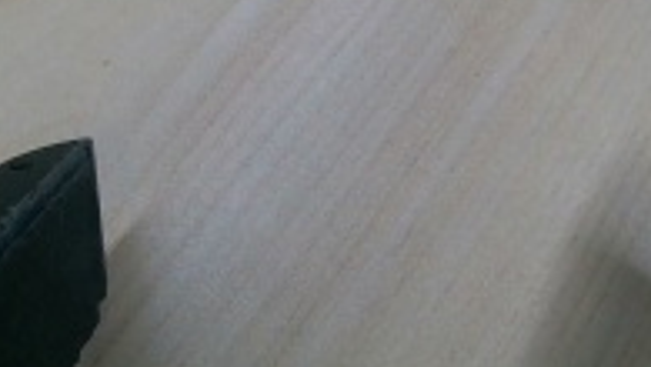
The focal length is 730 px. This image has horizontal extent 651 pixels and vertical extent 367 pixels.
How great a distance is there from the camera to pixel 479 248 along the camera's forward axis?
10.8 cm

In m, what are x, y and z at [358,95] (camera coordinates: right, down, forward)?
(0.005, -0.015, 0.118)

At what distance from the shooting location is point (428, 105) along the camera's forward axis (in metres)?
0.117

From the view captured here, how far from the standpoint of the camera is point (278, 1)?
4.95 inches

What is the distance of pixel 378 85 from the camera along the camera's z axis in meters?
0.119

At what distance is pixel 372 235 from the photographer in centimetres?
10.8

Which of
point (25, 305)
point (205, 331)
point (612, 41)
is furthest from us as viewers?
point (612, 41)

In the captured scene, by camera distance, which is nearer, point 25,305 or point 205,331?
point 25,305

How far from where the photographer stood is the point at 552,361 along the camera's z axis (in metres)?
0.101

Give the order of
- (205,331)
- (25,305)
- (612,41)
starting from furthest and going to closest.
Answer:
(612,41) → (205,331) → (25,305)

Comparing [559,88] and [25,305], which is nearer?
[25,305]

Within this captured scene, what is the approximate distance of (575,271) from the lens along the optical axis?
106mm

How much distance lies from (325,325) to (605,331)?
3.9cm

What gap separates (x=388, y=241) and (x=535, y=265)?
22 millimetres

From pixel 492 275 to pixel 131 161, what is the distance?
57mm

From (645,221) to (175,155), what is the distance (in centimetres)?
7.3

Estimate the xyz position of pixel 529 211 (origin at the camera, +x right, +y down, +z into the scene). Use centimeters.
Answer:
(3.1, 0.4, 11.0)

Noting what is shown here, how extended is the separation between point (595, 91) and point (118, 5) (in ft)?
0.272

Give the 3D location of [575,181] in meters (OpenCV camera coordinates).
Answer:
(0.039, 0.000, 0.112)

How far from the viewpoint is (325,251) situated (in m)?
0.107

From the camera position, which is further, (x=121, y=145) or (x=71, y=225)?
(x=121, y=145)

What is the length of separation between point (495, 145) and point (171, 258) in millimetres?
53

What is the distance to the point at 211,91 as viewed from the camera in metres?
0.118
